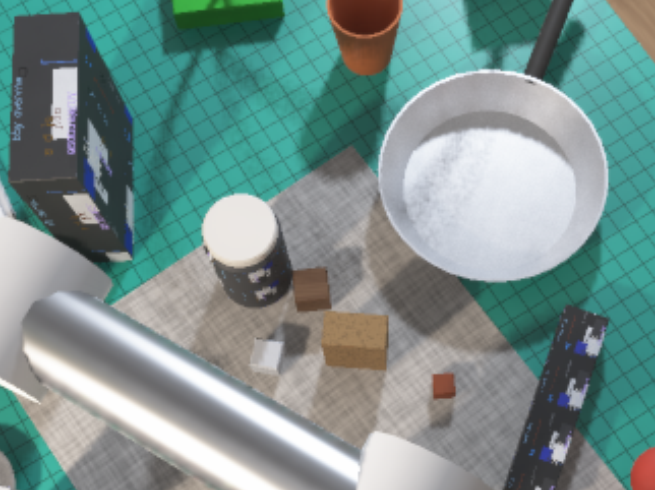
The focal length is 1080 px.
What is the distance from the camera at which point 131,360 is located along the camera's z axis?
583mm

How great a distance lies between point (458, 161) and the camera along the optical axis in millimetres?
1177

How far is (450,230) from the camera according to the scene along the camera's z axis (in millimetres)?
1149

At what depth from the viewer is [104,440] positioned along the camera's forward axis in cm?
109.6

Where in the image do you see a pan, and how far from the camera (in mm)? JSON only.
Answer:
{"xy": [497, 163], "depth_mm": 1173}

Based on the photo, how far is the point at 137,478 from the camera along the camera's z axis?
108.0 cm

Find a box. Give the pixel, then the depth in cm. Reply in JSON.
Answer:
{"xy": [556, 407], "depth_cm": 104.0}

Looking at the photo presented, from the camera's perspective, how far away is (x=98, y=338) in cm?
59.3

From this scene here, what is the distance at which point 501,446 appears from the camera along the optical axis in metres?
1.068

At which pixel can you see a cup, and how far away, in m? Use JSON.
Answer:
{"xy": [365, 13], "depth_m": 1.212}

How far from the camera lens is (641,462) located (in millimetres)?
1009
